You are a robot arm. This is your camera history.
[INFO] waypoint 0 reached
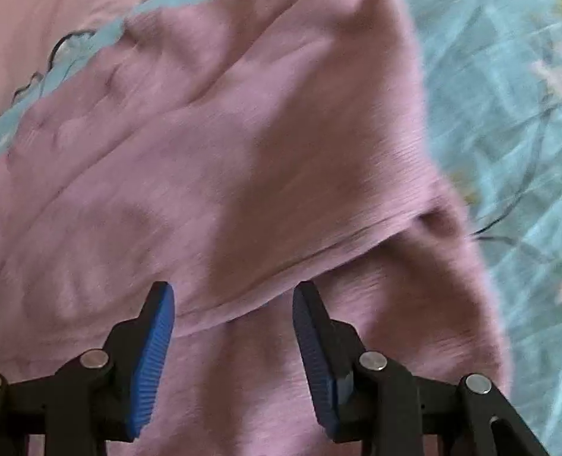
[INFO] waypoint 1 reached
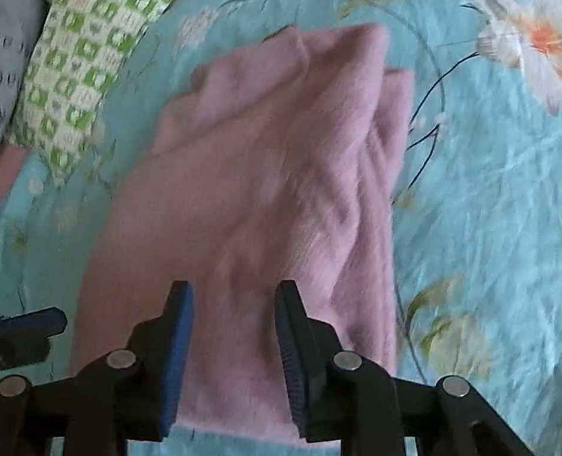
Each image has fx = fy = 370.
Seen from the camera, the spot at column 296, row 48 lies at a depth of 24.3 cm.
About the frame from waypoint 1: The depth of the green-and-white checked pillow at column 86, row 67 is 47.3 cm.
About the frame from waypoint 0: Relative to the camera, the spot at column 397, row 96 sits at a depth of 15.6 cm.
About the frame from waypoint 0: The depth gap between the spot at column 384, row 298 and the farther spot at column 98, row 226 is 6.5 cm.
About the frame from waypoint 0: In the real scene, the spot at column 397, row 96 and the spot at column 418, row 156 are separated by 3.0 cm, point to point.
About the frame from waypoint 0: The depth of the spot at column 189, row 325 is 19.9 cm.
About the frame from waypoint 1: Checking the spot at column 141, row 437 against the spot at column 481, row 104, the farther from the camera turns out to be the spot at column 481, row 104.
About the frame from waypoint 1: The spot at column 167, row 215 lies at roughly 22.9 cm from the camera.
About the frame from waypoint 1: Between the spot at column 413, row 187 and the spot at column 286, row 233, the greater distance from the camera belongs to the spot at column 413, row 187.
